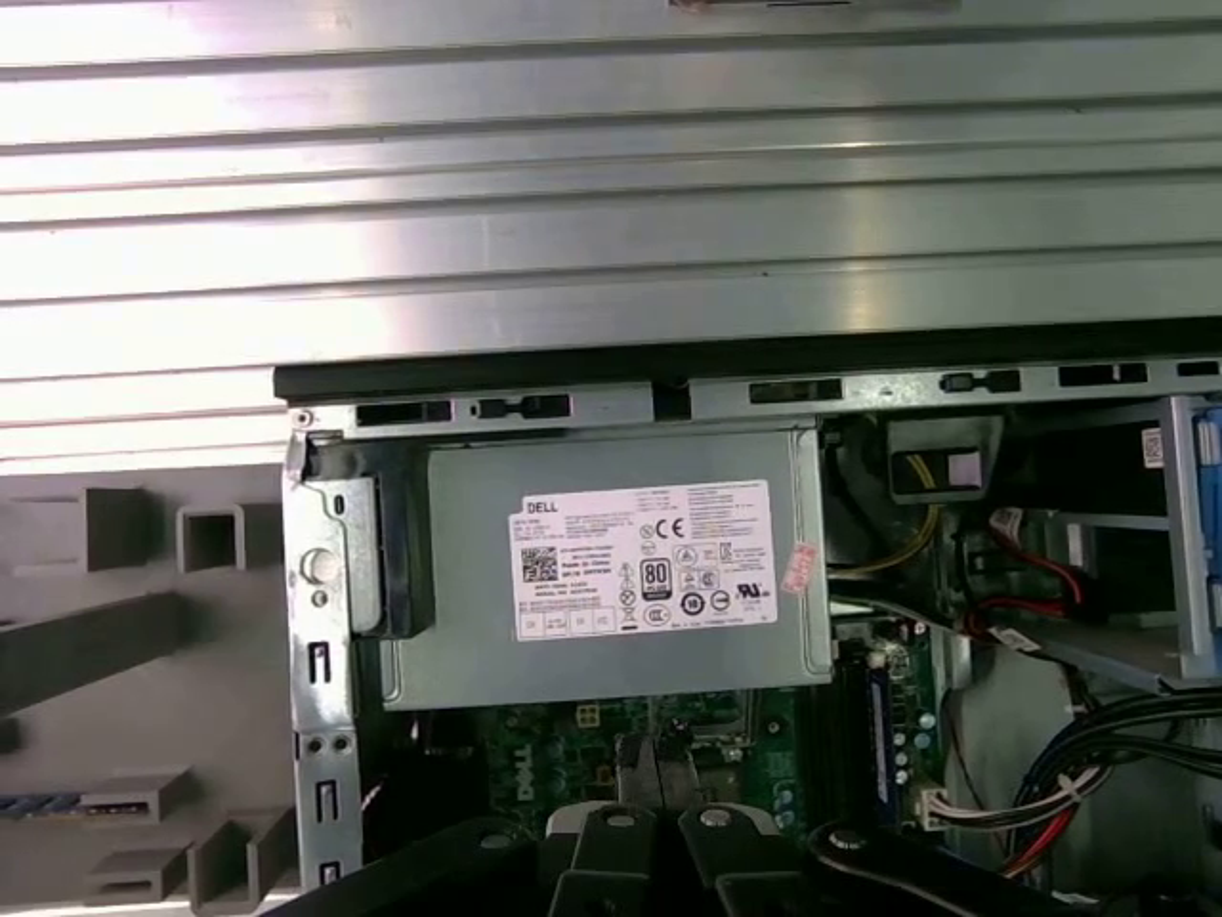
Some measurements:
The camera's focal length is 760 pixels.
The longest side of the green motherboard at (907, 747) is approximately 9 cm.
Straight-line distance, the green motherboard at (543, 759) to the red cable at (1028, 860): 22 cm.
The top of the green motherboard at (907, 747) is 4 cm above the table.
